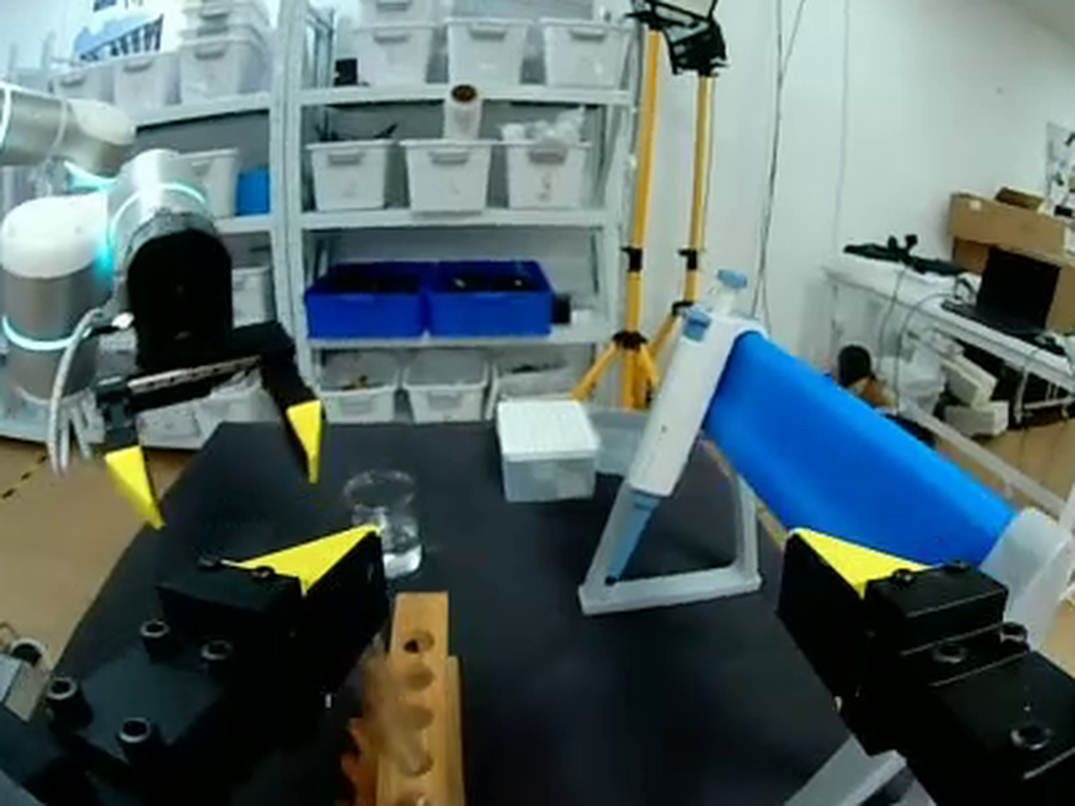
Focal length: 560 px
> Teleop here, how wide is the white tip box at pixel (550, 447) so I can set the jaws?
about 10.3 centimetres
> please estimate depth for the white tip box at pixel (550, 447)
about 59.7 centimetres
